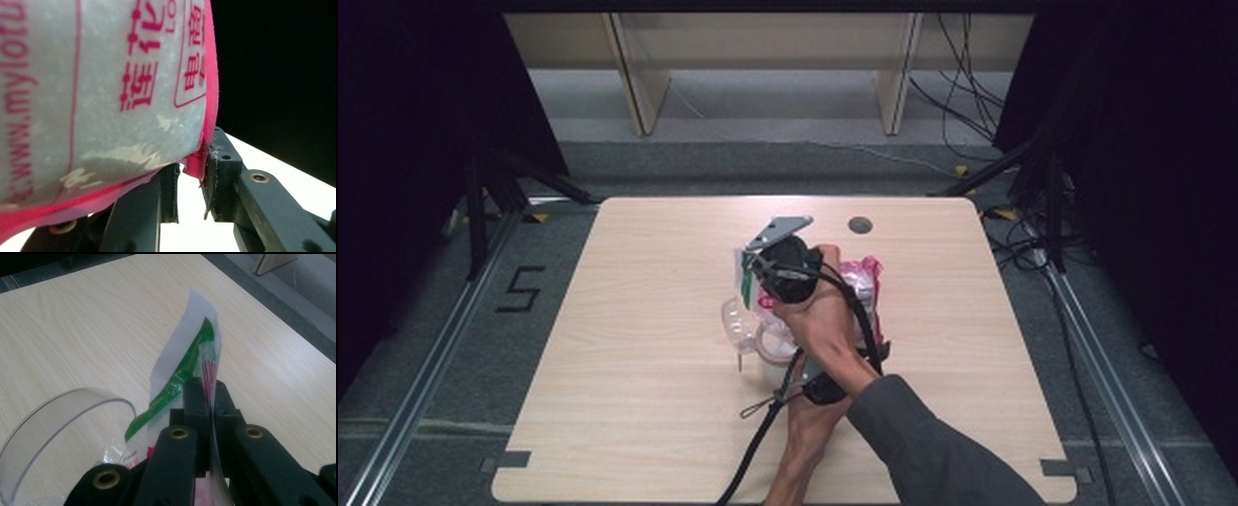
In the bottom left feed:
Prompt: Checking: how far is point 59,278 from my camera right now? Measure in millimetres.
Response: 401 millimetres, roughly.

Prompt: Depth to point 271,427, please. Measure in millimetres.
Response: It's about 309 millimetres away.

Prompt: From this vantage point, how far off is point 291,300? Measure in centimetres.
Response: 139.1 centimetres.

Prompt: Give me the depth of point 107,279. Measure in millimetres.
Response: Depth: 415 millimetres.

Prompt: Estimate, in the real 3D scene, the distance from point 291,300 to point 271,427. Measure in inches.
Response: Roughly 54.2 inches.

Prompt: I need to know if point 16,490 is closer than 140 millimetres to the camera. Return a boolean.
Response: true

